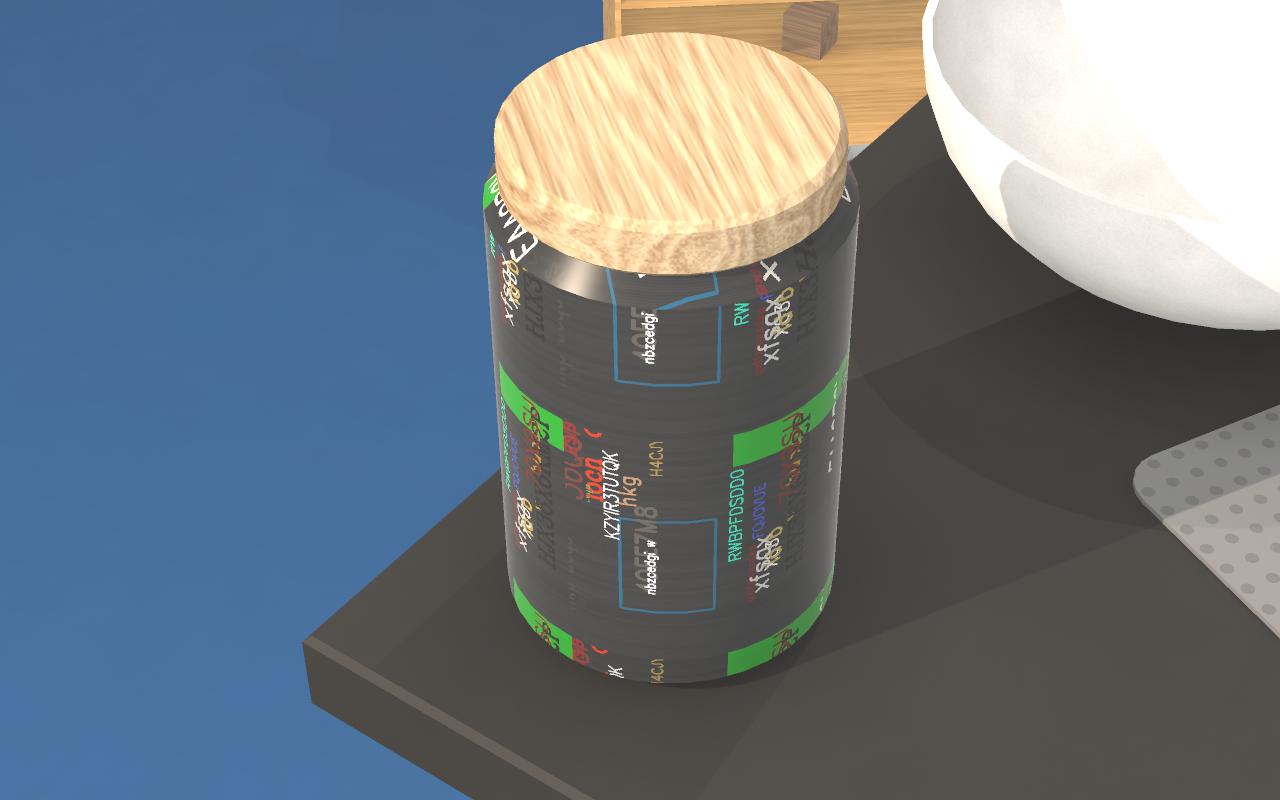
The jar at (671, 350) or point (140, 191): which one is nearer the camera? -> the jar at (671, 350)
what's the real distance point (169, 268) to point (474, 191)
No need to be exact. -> ~0.3 m
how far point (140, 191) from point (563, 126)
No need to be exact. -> ~1.7 m
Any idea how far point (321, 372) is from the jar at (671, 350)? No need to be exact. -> ~1.5 m
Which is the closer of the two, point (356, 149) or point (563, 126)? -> point (563, 126)
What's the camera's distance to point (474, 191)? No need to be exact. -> ~2.1 m
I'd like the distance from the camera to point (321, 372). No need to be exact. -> ~1.9 m
